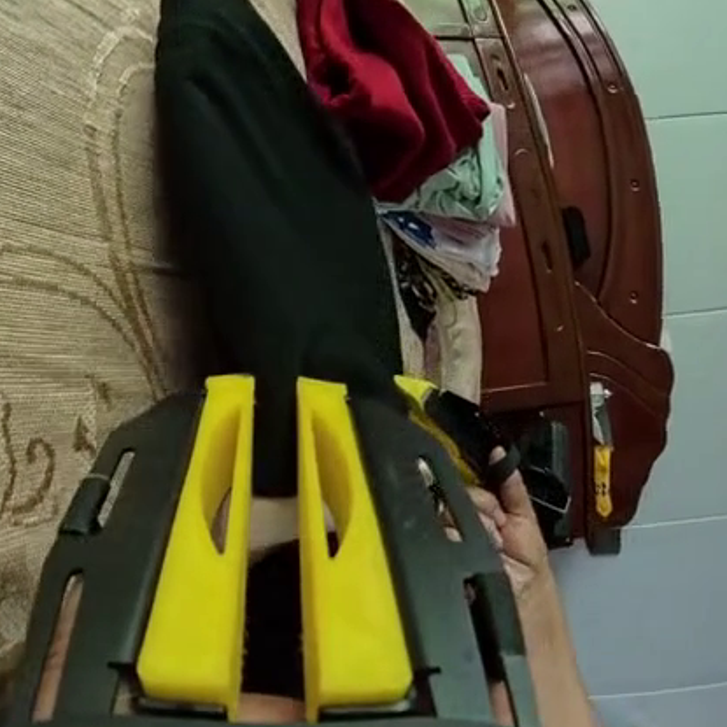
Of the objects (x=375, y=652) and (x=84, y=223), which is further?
(x=84, y=223)

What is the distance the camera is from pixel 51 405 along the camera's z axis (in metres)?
0.163

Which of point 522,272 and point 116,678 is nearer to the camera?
point 116,678

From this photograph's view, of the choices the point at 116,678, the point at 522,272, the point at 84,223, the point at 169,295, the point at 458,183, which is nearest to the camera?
the point at 116,678

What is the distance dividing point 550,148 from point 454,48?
0.386m

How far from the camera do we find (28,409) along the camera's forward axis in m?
0.152

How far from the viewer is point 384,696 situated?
0.060 metres

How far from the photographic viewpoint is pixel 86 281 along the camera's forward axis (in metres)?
0.192

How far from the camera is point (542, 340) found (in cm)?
120.5

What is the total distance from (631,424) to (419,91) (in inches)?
41.20

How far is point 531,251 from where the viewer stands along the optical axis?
3.989ft

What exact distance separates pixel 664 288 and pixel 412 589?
1.542 metres

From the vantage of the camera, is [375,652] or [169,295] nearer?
[375,652]

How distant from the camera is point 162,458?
9.0 cm

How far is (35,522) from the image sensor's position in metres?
0.143

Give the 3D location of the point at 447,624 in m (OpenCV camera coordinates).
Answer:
(0.014, 0.039, 0.069)

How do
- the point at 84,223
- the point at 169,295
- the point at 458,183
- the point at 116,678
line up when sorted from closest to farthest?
the point at 116,678 → the point at 84,223 → the point at 169,295 → the point at 458,183

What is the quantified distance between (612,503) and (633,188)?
86.9cm

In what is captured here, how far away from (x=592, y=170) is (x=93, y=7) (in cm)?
140.3

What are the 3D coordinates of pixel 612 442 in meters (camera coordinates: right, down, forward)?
(0.675, 0.200, 1.252)

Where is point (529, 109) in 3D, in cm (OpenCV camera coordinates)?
(47.5, -68.7, 124.0)

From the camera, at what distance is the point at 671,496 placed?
1.308m

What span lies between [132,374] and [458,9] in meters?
1.532
